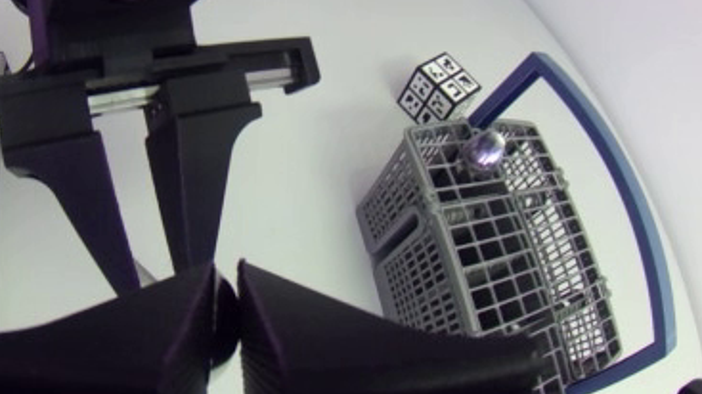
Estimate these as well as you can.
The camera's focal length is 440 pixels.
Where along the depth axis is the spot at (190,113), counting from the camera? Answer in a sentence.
The spot at (190,113) sits 12.9cm from the camera.
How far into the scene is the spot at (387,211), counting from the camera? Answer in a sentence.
The spot at (387,211) has a depth from the camera of 34.8cm.
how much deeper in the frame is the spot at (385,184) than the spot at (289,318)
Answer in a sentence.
Depth-wise, the spot at (385,184) exceeds the spot at (289,318) by 28.2cm.
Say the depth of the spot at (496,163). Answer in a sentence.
In this image, the depth of the spot at (496,163) is roughly 29.5cm.
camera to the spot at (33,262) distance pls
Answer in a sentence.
By my estimate, the spot at (33,262) is 27.9cm from the camera.
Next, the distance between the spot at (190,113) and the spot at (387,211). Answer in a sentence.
Taking depth into account, the spot at (190,113) and the spot at (387,211) are 23.6cm apart.
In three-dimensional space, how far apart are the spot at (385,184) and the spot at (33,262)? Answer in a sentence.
The actual distance between the spot at (385,184) and the spot at (33,262) is close to 29.3cm.
